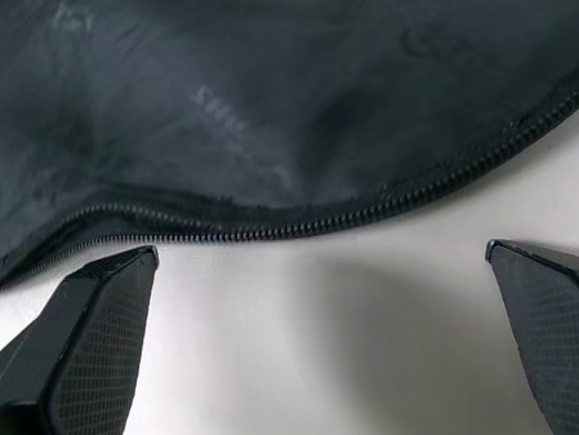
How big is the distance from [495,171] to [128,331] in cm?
8.5

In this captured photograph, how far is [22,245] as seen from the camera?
158mm

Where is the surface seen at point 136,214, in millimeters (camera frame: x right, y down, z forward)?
(-43, -1, 139)

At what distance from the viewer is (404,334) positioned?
0.114 m

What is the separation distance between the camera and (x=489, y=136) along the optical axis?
0.369ft

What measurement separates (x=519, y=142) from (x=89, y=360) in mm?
93

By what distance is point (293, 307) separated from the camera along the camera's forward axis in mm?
126

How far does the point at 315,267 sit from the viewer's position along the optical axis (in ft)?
0.416

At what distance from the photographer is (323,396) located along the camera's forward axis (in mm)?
118

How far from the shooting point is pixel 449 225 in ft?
0.382

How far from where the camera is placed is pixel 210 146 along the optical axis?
0.136 meters

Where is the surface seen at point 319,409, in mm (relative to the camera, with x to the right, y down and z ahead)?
(7, 44, 117)

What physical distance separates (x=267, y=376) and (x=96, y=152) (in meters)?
0.081

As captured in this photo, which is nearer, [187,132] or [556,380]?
[556,380]

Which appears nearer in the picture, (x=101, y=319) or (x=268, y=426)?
(x=101, y=319)

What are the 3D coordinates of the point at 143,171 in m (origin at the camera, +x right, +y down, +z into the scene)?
(-0.042, -0.013, 0.144)

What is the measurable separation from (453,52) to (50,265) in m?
0.130

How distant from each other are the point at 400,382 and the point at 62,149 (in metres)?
0.124

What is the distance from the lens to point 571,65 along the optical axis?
0.363ft

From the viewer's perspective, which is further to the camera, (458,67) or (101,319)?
(458,67)

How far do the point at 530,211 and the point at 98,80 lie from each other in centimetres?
12.8
